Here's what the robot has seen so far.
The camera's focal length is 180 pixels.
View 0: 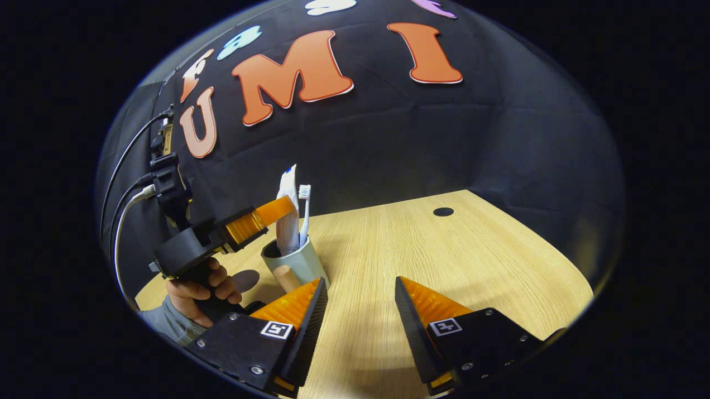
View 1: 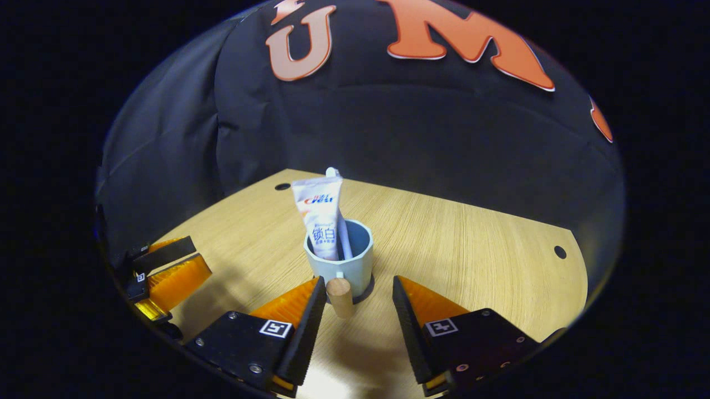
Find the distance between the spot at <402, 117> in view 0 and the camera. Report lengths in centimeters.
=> 45.9
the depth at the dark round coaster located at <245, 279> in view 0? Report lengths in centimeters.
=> 29.3
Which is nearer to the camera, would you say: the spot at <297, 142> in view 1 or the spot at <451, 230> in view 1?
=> spot at <451, 230> in view 1
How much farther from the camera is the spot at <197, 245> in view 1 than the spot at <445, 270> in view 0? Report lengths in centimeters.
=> 13.5
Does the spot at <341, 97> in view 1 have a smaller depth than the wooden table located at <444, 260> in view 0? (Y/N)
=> N.
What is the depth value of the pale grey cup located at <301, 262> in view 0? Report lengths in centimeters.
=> 21.6
